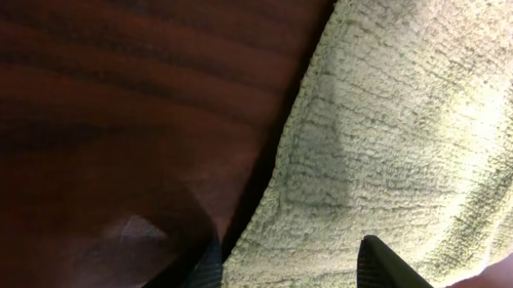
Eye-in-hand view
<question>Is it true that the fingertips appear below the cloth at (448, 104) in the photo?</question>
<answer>yes</answer>
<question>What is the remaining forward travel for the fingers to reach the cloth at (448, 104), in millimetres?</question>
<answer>roughly 55 millimetres</answer>
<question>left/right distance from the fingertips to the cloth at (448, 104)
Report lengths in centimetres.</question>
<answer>7 centimetres to the right</answer>
